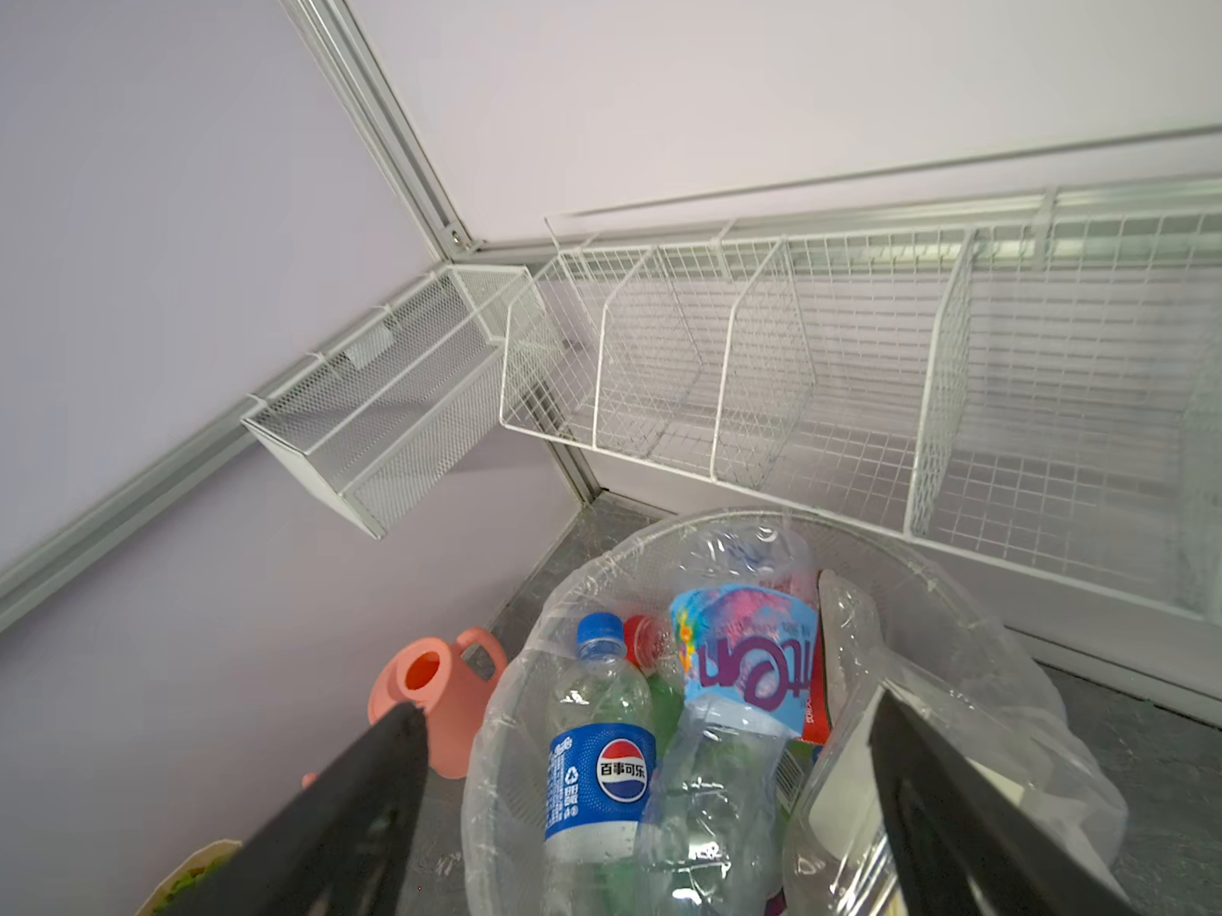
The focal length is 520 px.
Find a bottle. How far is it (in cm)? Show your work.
Pixel: (601, 716)
Opposite edges: (549, 763), (654, 766)
Size in the image = √((654 − 549)² + (766 − 763)²) = 105 px
Physical size ≈ 5.3 cm
Depth = focal length × physical size / size in the image = 520 × 5.3 / 105 = 26.2 cm
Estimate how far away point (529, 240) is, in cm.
53.8
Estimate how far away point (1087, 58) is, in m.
0.226
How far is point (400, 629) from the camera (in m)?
0.643
